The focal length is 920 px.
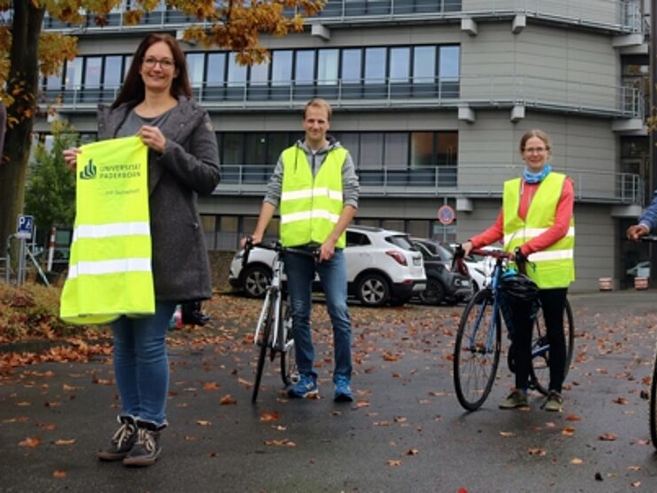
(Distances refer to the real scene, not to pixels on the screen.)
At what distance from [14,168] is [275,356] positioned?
8.70 meters

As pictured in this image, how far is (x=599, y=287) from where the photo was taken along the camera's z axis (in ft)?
136

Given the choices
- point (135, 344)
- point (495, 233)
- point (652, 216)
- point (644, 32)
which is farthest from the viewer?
point (644, 32)

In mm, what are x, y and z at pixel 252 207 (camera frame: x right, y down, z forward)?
(-3623, -1863, 43483)

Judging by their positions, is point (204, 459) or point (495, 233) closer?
point (204, 459)

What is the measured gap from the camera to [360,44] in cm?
4190

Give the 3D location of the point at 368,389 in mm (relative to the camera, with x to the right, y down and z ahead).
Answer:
(344, 1224, 7894)

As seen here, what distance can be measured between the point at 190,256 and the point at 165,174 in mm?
452

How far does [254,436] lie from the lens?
18.3ft

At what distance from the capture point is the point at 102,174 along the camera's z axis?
4.67m

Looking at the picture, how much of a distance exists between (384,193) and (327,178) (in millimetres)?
34285

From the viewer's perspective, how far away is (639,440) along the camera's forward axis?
5.68m

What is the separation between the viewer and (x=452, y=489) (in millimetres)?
4372

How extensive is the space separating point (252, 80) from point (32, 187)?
43.8 feet

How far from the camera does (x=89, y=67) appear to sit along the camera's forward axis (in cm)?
4586

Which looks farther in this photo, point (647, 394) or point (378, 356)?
point (378, 356)

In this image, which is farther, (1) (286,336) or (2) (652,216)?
(1) (286,336)

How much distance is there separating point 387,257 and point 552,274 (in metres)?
14.0

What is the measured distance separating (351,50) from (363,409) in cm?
3690

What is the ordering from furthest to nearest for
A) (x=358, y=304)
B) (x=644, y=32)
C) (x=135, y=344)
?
(x=644, y=32)
(x=358, y=304)
(x=135, y=344)

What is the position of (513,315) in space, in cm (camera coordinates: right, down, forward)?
(139, 52, 693)

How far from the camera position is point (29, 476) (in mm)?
4405

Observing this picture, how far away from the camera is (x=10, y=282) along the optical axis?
13251 millimetres
